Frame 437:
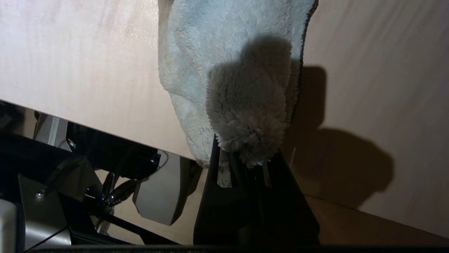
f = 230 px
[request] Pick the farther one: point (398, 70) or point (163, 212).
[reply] Point (163, 212).
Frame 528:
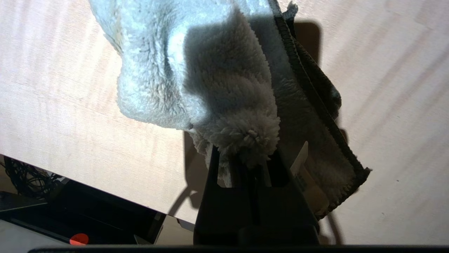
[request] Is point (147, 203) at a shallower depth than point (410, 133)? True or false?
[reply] False.
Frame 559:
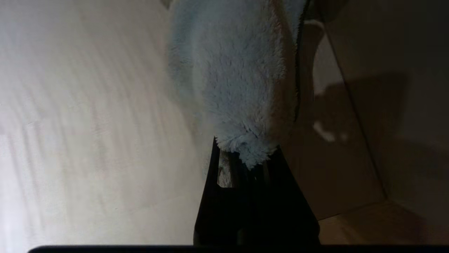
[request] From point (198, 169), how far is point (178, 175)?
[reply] 2.4 cm.
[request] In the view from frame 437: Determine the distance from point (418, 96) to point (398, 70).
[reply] 2.8 cm.
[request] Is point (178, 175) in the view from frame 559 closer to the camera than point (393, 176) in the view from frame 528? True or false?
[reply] False.
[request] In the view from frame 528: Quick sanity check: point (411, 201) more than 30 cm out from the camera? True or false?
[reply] False.
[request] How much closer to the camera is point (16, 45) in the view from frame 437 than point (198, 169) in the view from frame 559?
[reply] 6.8 cm.
